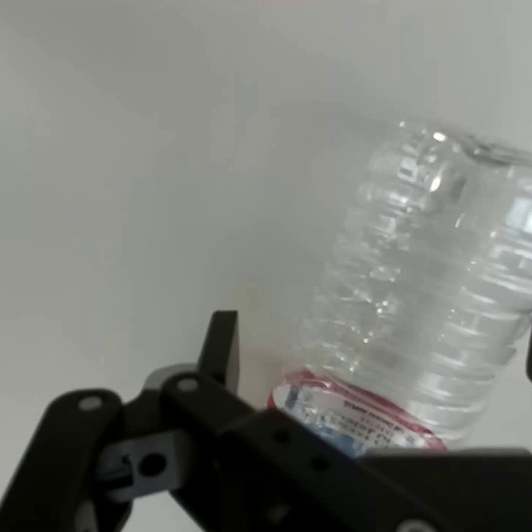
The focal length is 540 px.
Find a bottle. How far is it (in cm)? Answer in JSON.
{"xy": [463, 222], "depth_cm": 17.1}
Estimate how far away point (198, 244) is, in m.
0.20
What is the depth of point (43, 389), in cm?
22.4
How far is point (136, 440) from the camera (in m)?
0.11
